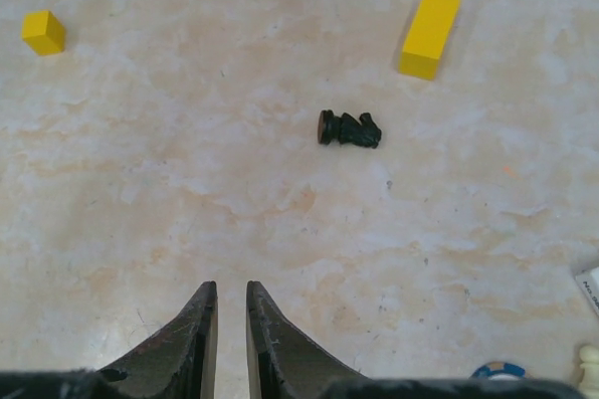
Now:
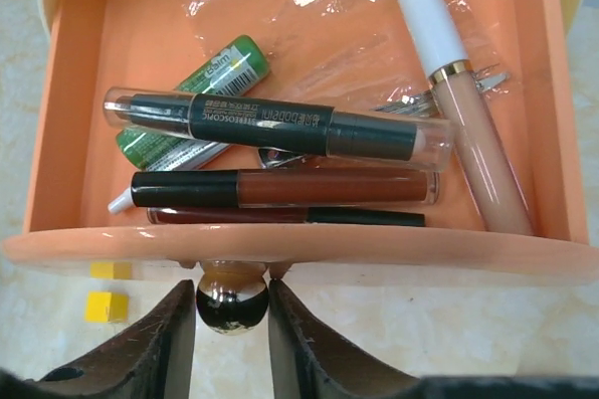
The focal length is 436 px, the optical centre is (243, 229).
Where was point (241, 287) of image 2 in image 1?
out of view
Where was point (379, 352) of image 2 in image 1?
[298, 23]
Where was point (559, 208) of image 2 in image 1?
out of view
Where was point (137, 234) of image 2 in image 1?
out of view
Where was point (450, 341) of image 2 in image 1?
[357, 3]
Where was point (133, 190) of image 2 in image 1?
out of view
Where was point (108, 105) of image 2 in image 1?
out of view
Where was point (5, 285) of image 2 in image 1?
out of view
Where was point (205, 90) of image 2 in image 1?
out of view
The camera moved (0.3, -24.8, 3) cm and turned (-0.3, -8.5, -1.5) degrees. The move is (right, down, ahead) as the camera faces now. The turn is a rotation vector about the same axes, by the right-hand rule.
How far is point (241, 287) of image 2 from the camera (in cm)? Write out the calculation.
Same point in image 1: out of view, so can't triangulate
Depth by eye ≈ 12.9 cm
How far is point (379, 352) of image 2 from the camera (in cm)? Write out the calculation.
Same point in image 1: (298, 23)
Lens distortion: small
With the camera's turn undone = (298, 23) rotated by (0.3, 8.5, 1.5) degrees = (371, 16)
Parallax in y = 16 - 352 = -336 px
Pixels from centre = 16 - 229 = -213 px
Depth = (focal length · move down - pixels from centre · move ahead) / parallax = (436 · (-24.8) - (-213) · 3) / (-336) = (-10812.8 - (-639)) / (-336) = -10173.8 / (-336) = 30.3 cm
